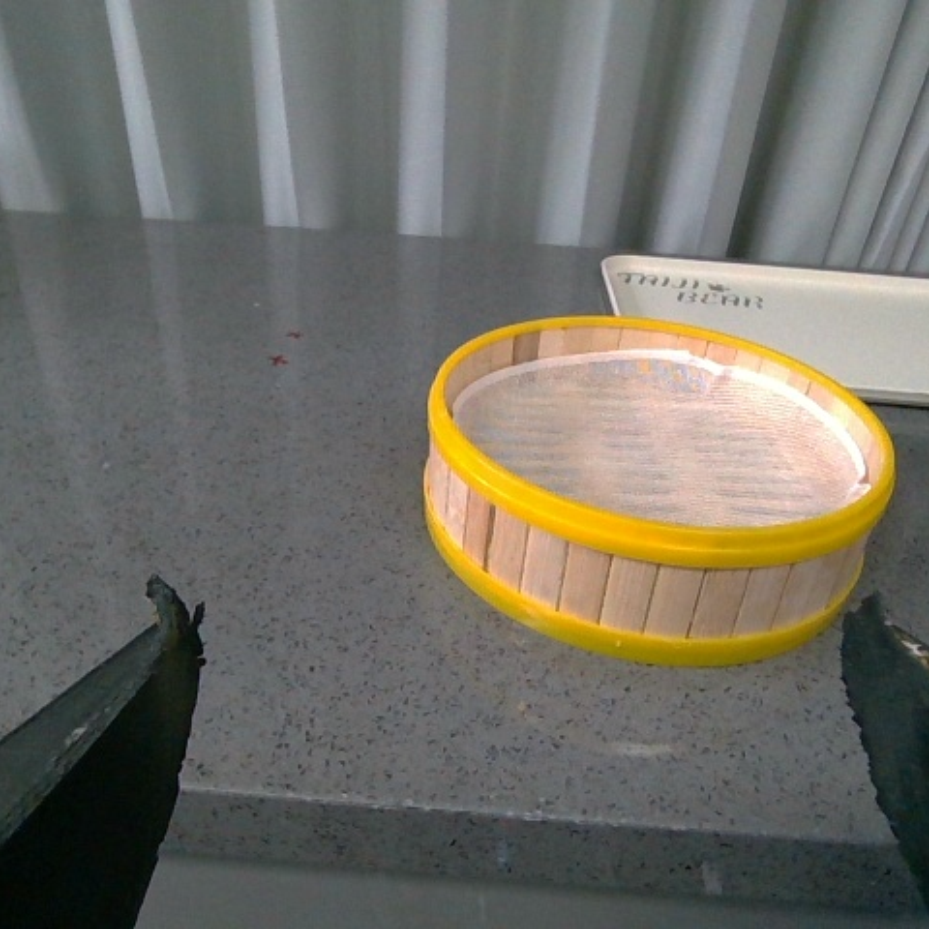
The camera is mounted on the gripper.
<question>Does the basket have a width larger than 30 centimeters? Reply YES or NO.</question>
<answer>NO.</answer>
<question>What is the depth value of the basket? Reply in plain English.</question>
<answer>The distance between the lens and the basket is 29.7 centimeters.</answer>
